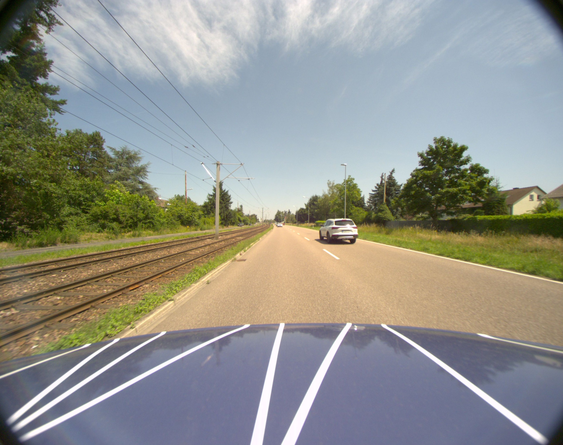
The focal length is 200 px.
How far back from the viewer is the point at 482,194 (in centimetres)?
1722

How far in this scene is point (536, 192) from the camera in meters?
40.6

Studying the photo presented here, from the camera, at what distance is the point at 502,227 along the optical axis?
54.5 feet

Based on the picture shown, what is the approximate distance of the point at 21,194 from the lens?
13.2 meters

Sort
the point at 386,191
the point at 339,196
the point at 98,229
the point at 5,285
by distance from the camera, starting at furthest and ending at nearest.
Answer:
the point at 339,196 > the point at 386,191 > the point at 98,229 > the point at 5,285

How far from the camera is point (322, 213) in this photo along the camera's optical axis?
5833cm

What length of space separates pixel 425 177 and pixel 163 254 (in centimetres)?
2229

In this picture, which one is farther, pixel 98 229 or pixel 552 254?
pixel 98 229

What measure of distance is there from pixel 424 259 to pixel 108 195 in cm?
2979

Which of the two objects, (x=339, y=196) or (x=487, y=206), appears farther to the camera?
(x=339, y=196)

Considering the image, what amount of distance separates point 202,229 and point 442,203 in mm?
38275

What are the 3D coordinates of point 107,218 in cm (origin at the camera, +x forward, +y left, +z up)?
(1985, 1756, 66)

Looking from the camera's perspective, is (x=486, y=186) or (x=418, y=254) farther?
(x=486, y=186)

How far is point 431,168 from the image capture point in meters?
22.8

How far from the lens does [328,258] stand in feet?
29.7

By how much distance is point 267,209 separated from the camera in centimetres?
7540

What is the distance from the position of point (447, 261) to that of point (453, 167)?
17.0 metres

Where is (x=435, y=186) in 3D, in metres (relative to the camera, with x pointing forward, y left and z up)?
(19.21, -14.83, 3.65)

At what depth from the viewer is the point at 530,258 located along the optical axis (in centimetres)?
800

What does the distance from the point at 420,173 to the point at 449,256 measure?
1487 cm

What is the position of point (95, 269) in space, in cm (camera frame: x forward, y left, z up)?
(718, 679, -164)

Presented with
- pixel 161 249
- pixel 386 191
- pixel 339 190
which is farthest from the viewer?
pixel 339 190

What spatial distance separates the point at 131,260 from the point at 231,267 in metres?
5.15
